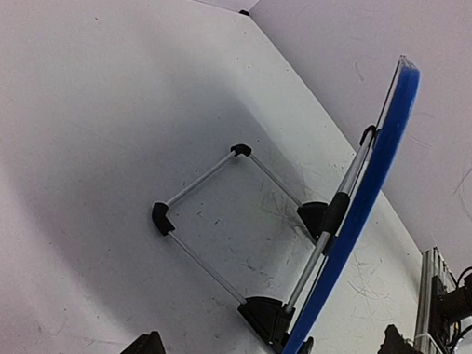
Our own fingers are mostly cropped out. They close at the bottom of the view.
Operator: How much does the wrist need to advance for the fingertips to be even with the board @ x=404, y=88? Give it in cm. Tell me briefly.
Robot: It's 1.5 centimeters.
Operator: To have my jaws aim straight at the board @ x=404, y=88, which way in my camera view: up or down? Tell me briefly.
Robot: Up from the camera's view.
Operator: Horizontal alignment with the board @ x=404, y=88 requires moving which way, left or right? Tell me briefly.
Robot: Easy: right.
